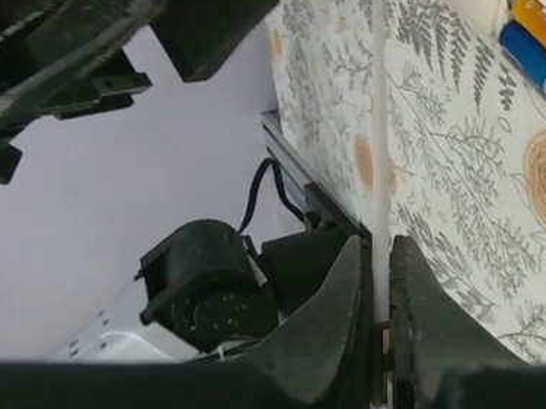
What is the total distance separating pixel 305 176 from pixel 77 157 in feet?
0.90

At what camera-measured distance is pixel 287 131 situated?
0.66 meters

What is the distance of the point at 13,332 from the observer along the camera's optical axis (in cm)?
80.6

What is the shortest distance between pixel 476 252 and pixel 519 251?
0.04 metres

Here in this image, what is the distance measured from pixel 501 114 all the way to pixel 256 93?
54.8cm

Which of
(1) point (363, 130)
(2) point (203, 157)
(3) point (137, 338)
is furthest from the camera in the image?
(2) point (203, 157)

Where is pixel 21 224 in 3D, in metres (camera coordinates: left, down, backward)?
(0.273, 0.021, -0.757)

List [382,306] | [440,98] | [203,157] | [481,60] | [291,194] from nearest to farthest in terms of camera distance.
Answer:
[382,306] → [481,60] → [440,98] → [291,194] → [203,157]

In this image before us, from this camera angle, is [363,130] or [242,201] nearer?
[363,130]

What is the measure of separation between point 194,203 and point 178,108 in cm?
12.0

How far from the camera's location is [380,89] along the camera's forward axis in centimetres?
34.4

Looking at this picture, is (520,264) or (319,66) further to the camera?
(319,66)

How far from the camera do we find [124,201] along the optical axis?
77.7 cm

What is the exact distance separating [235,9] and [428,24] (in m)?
0.10

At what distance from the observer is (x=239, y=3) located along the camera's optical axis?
322 millimetres

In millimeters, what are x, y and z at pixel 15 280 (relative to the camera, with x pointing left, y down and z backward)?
(286, 85, -781)

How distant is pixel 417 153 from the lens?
1.082 ft

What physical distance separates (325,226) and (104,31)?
293mm

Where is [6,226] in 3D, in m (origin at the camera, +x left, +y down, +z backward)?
(0.287, 0.022, -0.755)

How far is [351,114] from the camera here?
0.42 metres

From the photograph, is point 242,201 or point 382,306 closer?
point 382,306

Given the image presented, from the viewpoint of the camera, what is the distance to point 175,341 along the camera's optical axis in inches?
18.07

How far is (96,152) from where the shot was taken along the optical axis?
2.452 ft
